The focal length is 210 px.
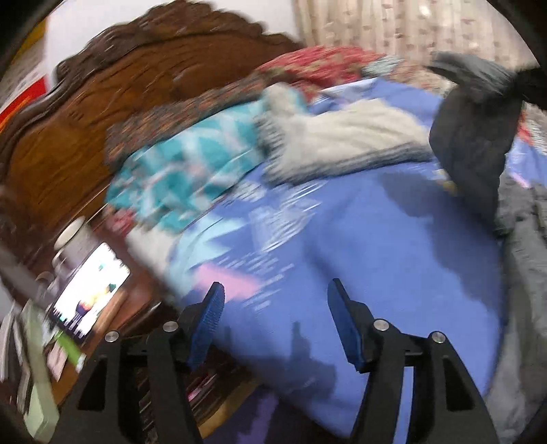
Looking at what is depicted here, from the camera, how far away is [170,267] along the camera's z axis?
29.3cm

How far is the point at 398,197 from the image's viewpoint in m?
0.326

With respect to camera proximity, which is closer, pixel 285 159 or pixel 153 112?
pixel 285 159

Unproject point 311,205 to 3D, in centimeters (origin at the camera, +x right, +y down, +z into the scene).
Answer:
(6.4, -4.4, 34.7)

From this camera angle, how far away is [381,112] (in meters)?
0.451

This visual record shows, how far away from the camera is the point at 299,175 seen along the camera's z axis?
1.192 feet

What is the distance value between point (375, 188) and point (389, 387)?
1.214 feet

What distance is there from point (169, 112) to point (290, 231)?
0.483 metres

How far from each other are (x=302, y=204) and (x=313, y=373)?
0.862 ft

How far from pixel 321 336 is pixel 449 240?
9.48 inches

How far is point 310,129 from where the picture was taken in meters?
0.446

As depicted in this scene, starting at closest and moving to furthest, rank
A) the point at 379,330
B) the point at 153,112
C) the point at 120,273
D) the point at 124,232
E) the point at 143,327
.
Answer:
the point at 379,330, the point at 143,327, the point at 120,273, the point at 124,232, the point at 153,112

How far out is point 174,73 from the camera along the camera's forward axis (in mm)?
524

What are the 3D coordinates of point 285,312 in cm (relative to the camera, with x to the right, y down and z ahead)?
(1.3, 8.9, 22.0)

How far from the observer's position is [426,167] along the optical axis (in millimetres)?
380

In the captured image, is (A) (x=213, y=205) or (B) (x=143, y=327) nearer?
(B) (x=143, y=327)

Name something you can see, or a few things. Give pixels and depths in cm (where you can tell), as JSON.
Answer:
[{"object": "teal patterned cloth", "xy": [185, 171], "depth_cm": 32.4}, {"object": "mug", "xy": [74, 239]}, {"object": "blue bedsheet", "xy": [393, 260], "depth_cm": 23.9}, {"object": "lifted sleeve", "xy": [475, 137]}, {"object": "carved wooden headboard", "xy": [113, 102]}, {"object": "red patterned quilt", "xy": [321, 65], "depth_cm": 56.6}]

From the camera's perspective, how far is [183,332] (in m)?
0.073
